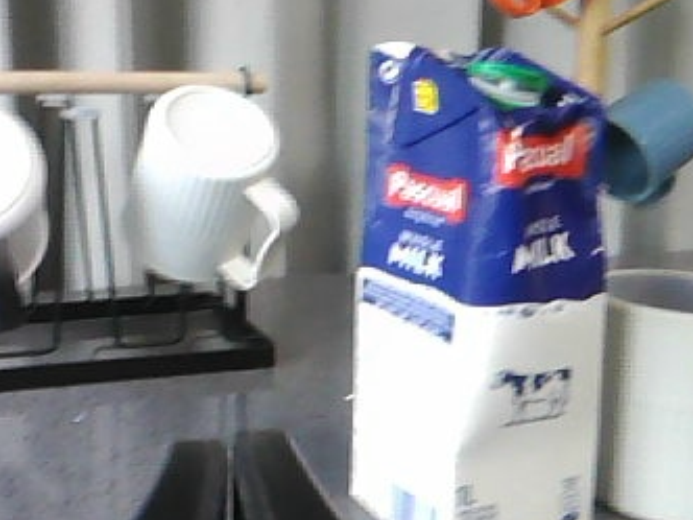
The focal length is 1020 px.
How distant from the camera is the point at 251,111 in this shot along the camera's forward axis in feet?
1.90

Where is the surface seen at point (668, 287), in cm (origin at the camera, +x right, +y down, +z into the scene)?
(14.6, 1.2, 48.7)

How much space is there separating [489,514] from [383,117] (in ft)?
0.53

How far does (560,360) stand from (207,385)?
0.797ft

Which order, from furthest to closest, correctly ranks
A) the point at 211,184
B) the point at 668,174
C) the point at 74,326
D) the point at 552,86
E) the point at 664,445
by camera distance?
1. the point at 668,174
2. the point at 74,326
3. the point at 211,184
4. the point at 664,445
5. the point at 552,86

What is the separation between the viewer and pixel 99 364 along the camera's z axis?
0.57 metres

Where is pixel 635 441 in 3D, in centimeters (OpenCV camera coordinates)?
(12.1, 7.7, 45.0)

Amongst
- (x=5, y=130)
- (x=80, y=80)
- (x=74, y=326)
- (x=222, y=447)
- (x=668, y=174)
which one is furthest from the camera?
(x=668, y=174)

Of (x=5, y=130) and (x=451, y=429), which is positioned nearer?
(x=451, y=429)

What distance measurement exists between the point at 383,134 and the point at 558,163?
73mm

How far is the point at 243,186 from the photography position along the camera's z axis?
555 millimetres

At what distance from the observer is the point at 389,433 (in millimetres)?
430

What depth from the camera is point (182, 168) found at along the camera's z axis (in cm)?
54.7

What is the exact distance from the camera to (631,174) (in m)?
0.76

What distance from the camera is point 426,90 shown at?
39.3 centimetres

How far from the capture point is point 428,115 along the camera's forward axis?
39.4cm

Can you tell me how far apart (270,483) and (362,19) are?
0.74 meters

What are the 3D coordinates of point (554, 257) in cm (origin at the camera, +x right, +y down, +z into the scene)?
(7.7, -0.1, 39.2)

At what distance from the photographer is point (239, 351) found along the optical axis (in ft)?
2.00

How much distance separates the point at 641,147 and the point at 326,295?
24.6cm

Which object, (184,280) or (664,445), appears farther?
(184,280)
